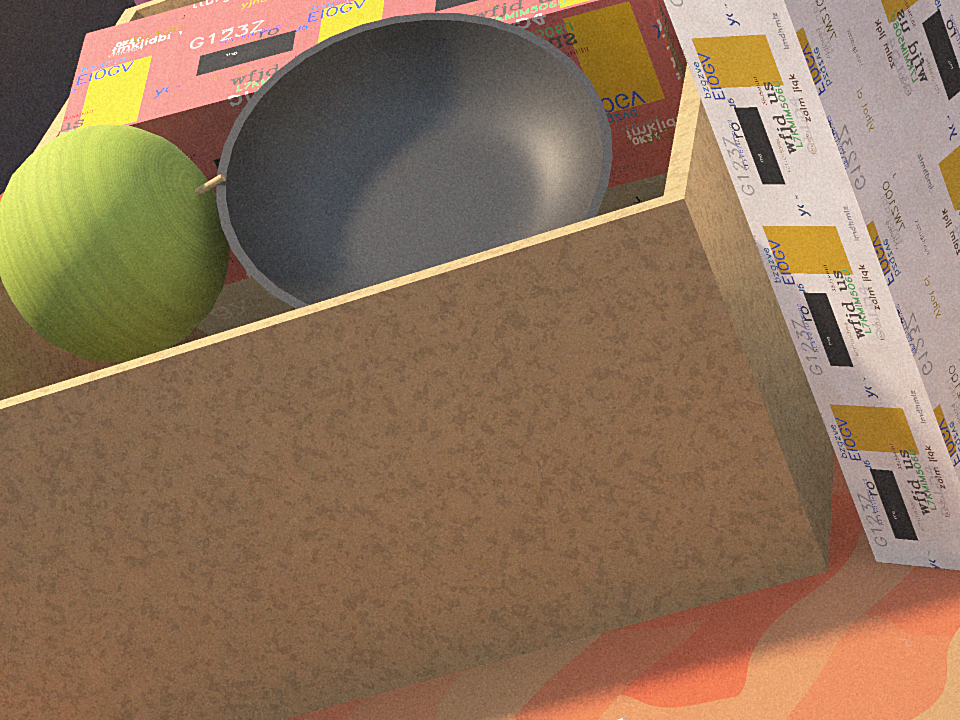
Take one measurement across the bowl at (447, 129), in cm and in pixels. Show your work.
True size ~ 12.1 cm
Endpoints: (217, 201), (592, 85)
Size in pixels = sqrt((592 - 217)**2 + (201 - 85)**2) = 393 px
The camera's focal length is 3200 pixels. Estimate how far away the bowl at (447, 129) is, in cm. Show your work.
Depth = focal length * true size / size in pixels = 3200 * 12.1 / 393 = 98.5 cm
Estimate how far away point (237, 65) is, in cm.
105.7
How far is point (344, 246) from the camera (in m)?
0.994
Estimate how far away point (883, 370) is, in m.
0.849
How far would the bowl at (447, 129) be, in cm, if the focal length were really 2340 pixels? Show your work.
Depth = focal length * true size / size in pixels = 2340 * 12.1 / 393 = 72.0 cm
